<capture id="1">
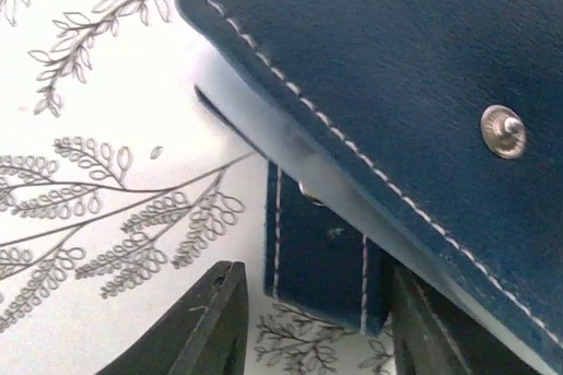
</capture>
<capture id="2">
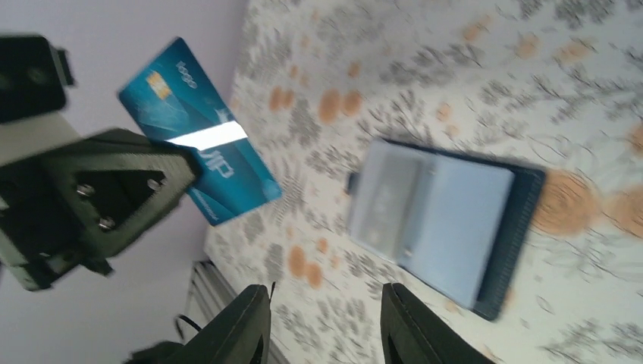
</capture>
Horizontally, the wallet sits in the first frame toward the right.
